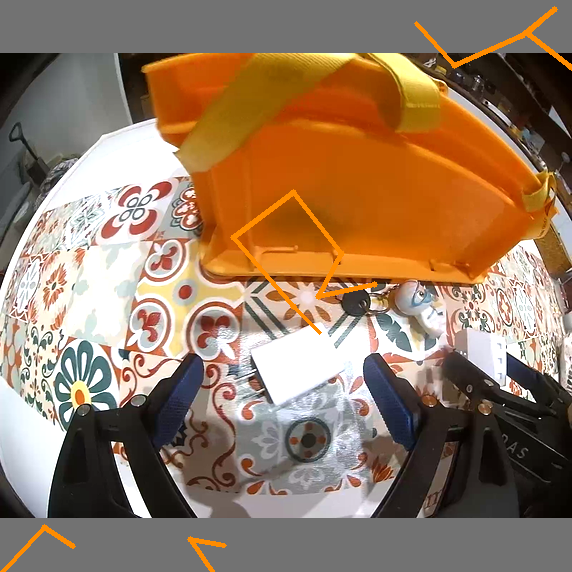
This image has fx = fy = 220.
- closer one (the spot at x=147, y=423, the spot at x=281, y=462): spot at x=147, y=423
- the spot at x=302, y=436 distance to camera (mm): 121
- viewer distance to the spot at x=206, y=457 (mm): 109
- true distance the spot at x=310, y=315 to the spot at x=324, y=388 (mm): 53
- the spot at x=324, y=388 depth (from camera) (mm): 135
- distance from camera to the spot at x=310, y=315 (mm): 156
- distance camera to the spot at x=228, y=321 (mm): 149
